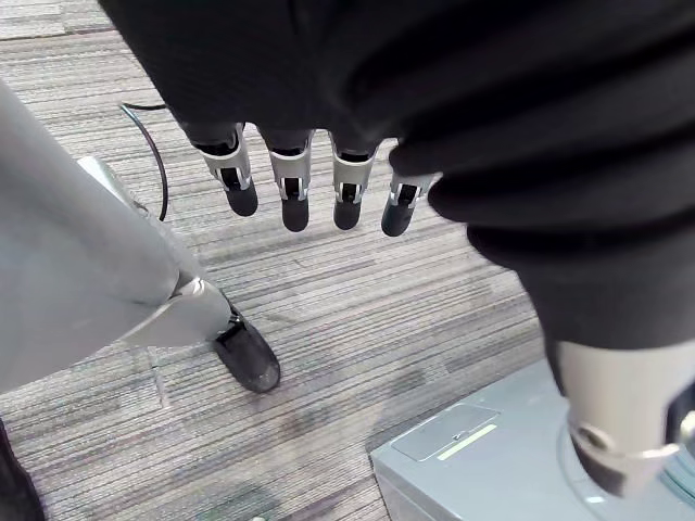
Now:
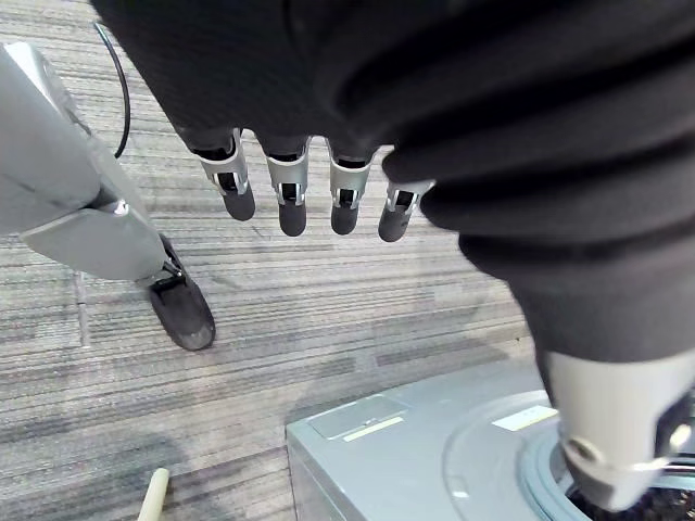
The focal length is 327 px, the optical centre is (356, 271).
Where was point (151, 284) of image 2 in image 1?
[217, 337]
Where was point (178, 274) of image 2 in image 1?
[237, 320]
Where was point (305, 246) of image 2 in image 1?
[348, 267]
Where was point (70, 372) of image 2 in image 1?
[156, 435]
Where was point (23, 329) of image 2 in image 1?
[108, 402]
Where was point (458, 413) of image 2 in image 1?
[555, 407]
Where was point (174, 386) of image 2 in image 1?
[253, 431]
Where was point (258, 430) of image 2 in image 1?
[343, 462]
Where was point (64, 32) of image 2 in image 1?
[93, 124]
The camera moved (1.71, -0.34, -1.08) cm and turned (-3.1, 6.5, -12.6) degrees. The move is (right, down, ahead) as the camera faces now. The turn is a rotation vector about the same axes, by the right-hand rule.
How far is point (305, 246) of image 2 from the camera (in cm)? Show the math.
Match in image 1: (348, 267)
Lens distortion: small
Corrected for the turn = (348, 267) rotated by (3.1, -6.5, 12.6) degrees = (314, 244)
Parallax in x = 314 − 305 = 9 px, too small to triangulate
Depth by eye ≈ 59.7 cm
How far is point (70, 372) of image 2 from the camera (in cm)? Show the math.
Match in image 1: (156, 435)
Lens distortion: small
Corrected for the turn = (156, 435) rotated by (3.1, -6.5, 12.6) degrees = (74, 372)
Parallax in x = 74 − 70 = 4 px, too small to triangulate
Depth by eye ≈ 46.6 cm
